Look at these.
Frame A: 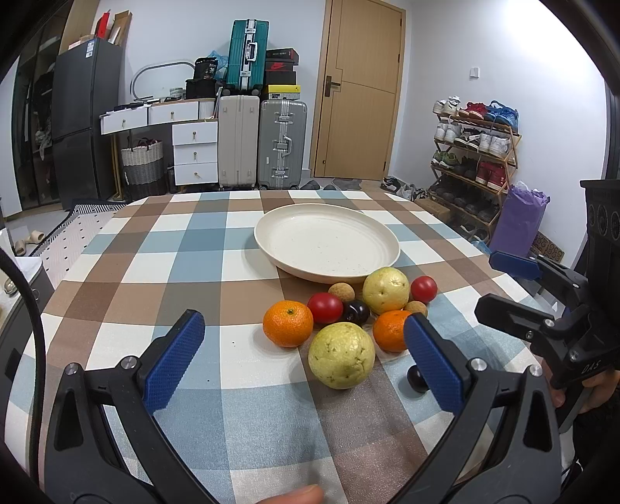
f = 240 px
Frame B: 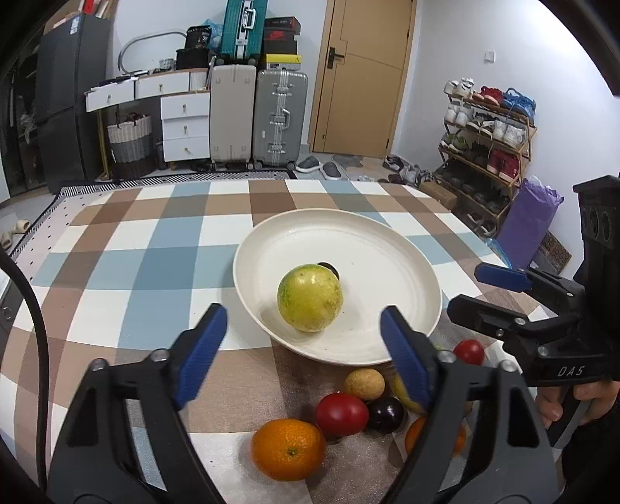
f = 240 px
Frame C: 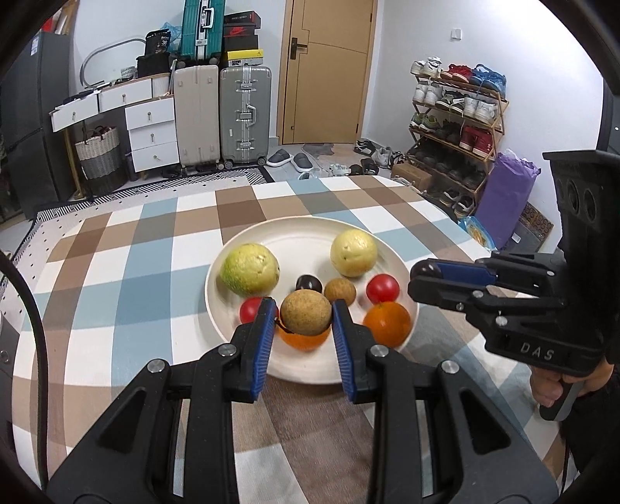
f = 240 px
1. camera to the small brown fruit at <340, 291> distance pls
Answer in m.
Looks like 0.20 m.
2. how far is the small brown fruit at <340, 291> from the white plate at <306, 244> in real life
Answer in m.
About 0.09 m.
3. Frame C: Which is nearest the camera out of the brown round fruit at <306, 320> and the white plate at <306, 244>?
The nearer one is the brown round fruit.
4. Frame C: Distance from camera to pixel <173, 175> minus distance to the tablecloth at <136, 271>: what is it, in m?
It's 1.22 m farther away.
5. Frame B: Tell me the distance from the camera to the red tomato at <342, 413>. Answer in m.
0.11 m.
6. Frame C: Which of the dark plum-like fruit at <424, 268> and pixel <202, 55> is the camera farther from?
I think pixel <202, 55>.
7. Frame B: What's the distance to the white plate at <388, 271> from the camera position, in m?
Maybe 0.25 m.
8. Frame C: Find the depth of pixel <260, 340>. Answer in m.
The depth is 0.09 m.
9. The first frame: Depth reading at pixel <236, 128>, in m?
The camera is 1.53 m from pixel <236, 128>.
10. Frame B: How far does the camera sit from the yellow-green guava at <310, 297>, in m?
It's roughly 0.15 m from the lens.
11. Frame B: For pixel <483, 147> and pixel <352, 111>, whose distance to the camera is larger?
Pixel <352, 111> is more distant.
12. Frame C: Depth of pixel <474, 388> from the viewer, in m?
Somewhere near 0.05 m.
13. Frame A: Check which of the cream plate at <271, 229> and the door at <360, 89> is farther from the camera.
The farther one is the door.
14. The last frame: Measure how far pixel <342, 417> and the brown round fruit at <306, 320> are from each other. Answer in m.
About 0.10 m apart.
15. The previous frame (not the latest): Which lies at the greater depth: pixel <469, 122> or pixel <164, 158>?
pixel <164, 158>
